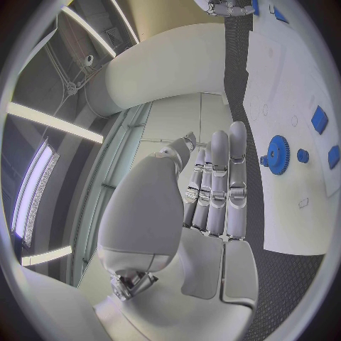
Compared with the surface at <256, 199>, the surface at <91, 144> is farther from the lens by 108 cm.
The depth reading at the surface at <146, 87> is 105 cm.
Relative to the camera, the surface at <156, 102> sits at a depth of 160 cm.
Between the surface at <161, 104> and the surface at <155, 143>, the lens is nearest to the surface at <155, 143>.
